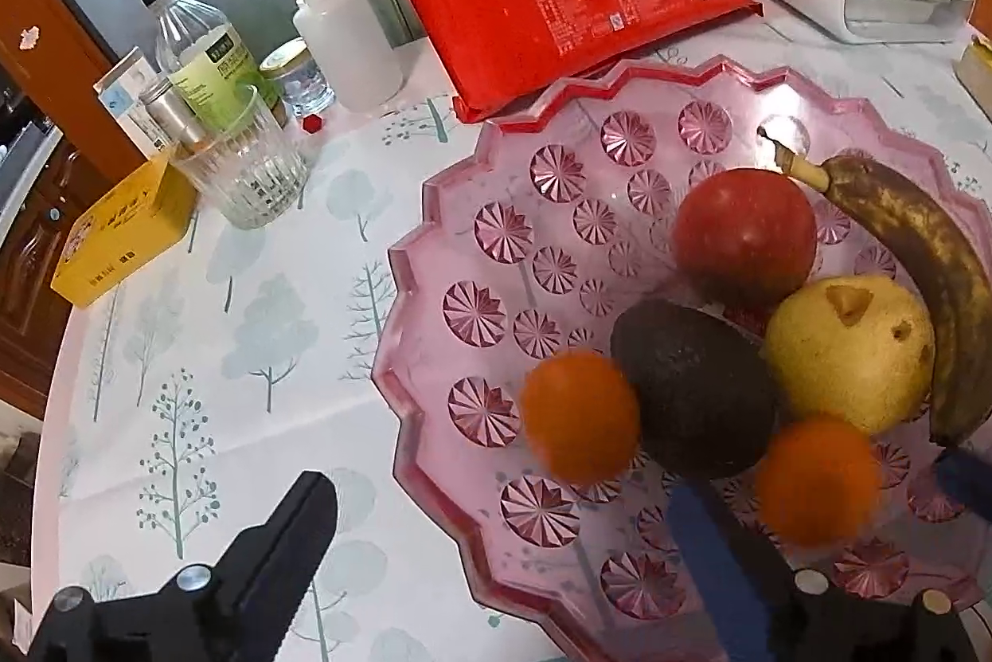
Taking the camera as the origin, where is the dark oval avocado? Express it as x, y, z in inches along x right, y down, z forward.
(2.6, 0.5, 6.1)
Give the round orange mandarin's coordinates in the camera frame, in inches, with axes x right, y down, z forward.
(1.1, 0.8, 6.1)
